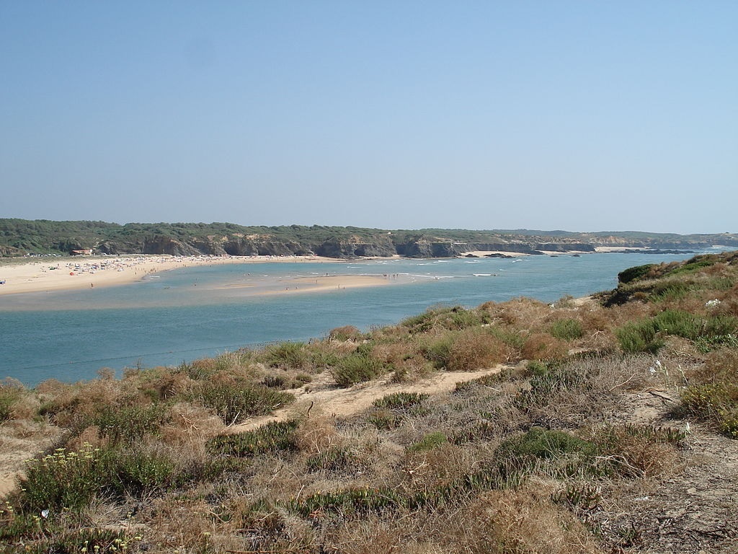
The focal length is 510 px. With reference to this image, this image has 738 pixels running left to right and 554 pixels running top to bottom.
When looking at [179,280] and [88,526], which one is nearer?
[88,526]

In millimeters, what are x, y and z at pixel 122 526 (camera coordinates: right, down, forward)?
(-2228, 2248, 4637)

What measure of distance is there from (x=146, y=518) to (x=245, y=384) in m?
5.70

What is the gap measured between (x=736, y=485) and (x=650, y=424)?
147 cm

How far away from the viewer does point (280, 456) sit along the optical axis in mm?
6375

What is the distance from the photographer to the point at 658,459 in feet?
14.9

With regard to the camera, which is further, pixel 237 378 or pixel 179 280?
pixel 179 280

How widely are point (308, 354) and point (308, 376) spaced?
1945 mm

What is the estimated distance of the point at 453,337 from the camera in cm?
1405

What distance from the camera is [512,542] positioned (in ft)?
11.3

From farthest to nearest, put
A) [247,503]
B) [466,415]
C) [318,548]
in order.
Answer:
[466,415], [247,503], [318,548]

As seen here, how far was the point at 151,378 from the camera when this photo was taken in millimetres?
12805

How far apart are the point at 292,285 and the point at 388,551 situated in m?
55.7

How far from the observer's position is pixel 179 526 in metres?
4.32

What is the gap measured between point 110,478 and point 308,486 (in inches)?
84.1

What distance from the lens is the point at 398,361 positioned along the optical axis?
1259 cm

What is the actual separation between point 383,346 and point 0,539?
1031 cm

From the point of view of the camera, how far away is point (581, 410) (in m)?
6.44

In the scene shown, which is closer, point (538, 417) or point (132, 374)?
point (538, 417)

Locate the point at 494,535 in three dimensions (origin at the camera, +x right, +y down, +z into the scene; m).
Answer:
(0.87, 1.78, 3.54)

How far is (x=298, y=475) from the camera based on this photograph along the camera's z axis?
569cm

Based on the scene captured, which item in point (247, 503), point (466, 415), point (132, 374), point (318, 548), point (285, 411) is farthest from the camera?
point (132, 374)

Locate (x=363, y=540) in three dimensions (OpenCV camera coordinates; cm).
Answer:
(-4, 191, 373)
